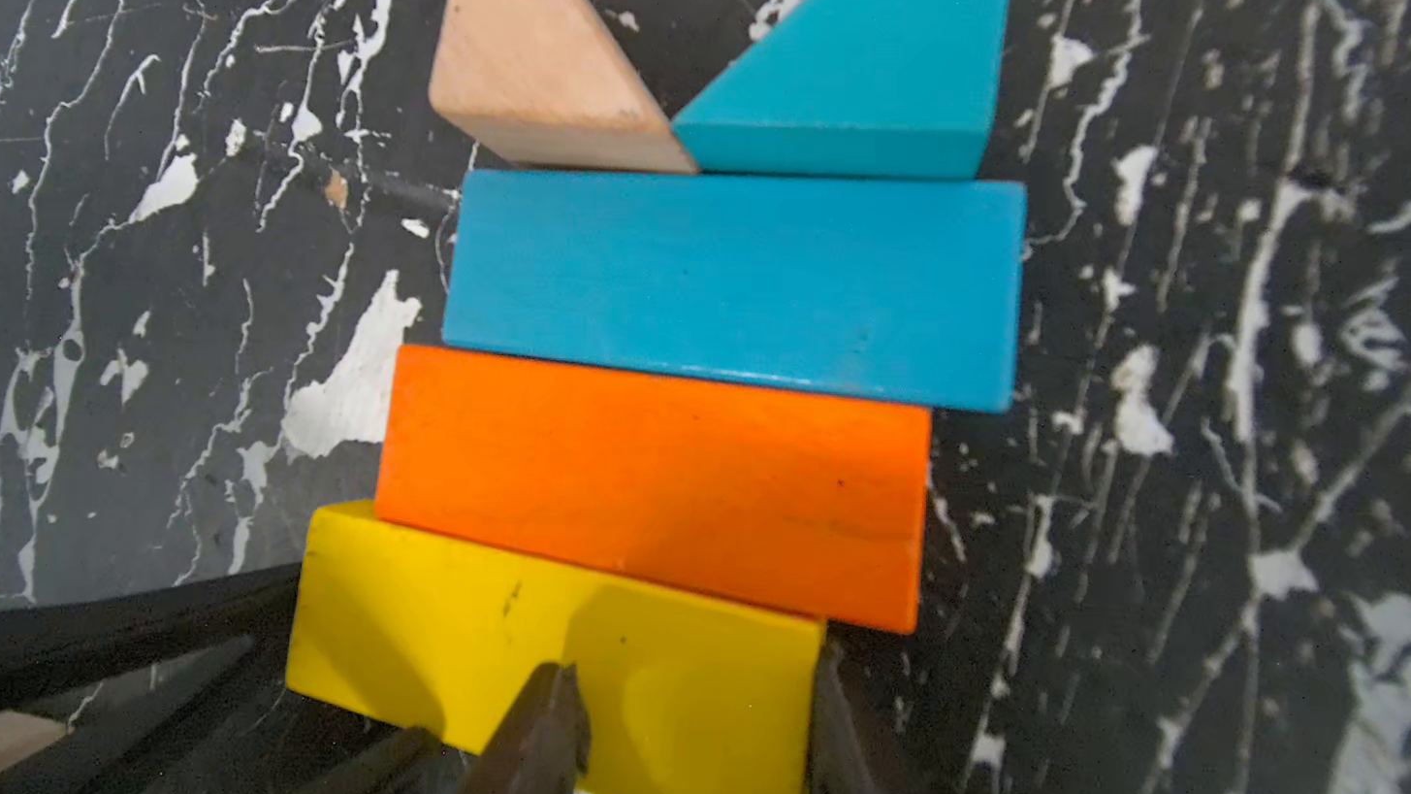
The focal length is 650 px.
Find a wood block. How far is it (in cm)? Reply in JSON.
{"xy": [536, 86], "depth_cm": 8.1}
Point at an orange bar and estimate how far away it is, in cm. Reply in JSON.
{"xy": [711, 487], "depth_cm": 8.2}
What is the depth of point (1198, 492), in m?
0.091
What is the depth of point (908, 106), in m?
0.069
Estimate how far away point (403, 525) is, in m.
0.092
